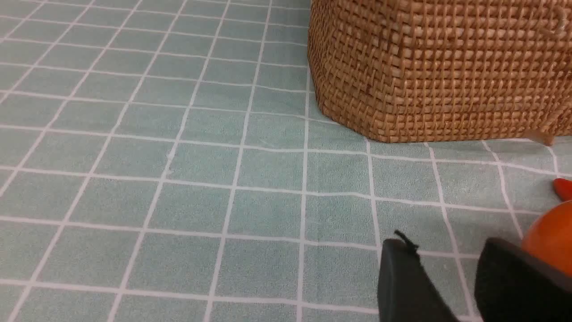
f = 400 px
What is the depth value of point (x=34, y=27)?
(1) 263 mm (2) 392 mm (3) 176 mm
(2) 392 mm
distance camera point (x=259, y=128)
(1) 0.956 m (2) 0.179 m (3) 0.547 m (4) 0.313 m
(4) 0.313 m
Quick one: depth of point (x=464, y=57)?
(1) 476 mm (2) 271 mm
(2) 271 mm
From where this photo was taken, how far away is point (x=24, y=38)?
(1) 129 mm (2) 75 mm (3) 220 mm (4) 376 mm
(4) 376 mm
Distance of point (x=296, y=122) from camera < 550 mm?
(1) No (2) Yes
(2) Yes
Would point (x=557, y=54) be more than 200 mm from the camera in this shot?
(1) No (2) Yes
(2) Yes
